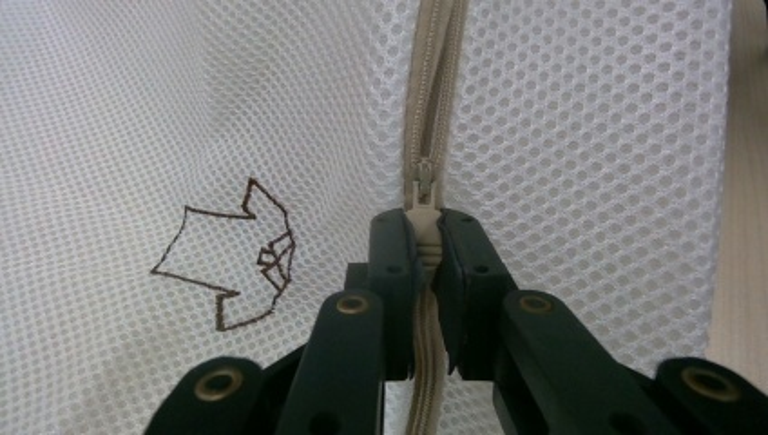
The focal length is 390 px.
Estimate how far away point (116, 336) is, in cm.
15.5
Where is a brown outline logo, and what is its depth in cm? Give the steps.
Location: (276, 254)
Edge pixels: (205, 288), (278, 202)
Span in the image = √((278 - 205)² + (288 - 202)²) = 113 px
True span ≈ 4.8 cm
Depth = focal length × true span / span in the image = 390 × 4.8 / 113 = 16.6 cm
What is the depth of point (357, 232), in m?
0.135
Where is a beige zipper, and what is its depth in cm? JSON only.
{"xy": [419, 104], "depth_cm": 10.8}
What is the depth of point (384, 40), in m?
0.107
